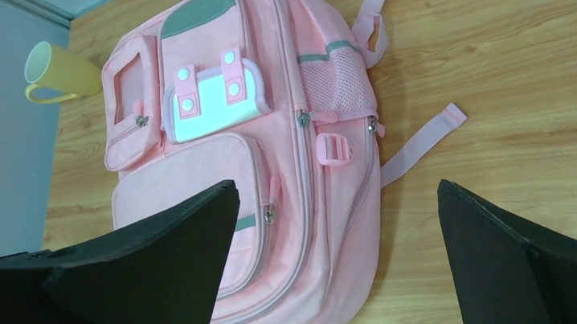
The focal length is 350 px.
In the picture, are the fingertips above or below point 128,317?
Above.
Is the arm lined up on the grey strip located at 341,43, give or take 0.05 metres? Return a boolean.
False
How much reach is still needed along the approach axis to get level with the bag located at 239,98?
Around 17.0 centimetres.
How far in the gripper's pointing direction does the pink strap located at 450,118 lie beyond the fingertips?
Around 19.3 centimetres.
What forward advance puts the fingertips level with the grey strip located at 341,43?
Around 24.6 centimetres.
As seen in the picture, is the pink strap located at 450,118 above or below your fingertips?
Above.
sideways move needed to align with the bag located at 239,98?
Left by 8.9 centimetres.
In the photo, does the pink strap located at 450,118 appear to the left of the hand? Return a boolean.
False
